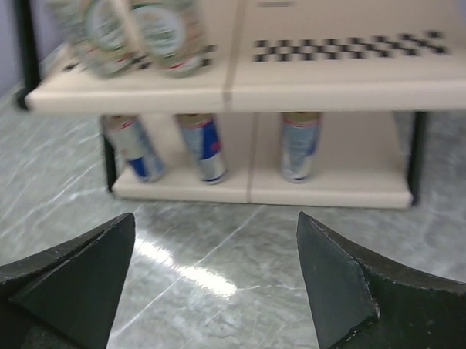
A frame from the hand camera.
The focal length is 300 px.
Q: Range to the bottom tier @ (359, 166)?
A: Roughly 46.3 cm
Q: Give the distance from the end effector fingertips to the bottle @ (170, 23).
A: Roughly 20.8 cm
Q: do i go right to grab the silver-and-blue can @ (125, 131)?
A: Nope
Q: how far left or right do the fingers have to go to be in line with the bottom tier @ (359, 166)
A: 20.9 cm right
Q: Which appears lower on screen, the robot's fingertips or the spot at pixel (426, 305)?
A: The spot at pixel (426, 305)
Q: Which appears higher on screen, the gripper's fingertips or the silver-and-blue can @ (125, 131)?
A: The silver-and-blue can @ (125, 131)
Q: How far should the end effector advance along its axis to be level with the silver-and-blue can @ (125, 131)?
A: Roughly 23.1 cm
